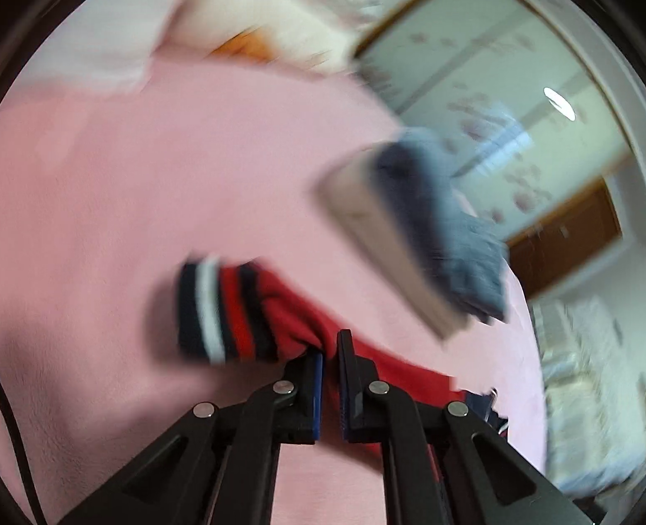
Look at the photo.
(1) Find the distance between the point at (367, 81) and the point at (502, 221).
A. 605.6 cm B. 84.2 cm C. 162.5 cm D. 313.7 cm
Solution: C
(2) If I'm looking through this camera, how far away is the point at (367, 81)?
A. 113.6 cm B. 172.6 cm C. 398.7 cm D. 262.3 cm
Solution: B
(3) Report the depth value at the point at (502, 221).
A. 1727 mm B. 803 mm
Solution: A
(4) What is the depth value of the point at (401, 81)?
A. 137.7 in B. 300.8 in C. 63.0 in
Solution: C
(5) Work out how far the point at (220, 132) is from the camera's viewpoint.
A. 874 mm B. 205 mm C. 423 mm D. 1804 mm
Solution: B
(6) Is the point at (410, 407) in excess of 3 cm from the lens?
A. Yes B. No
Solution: A
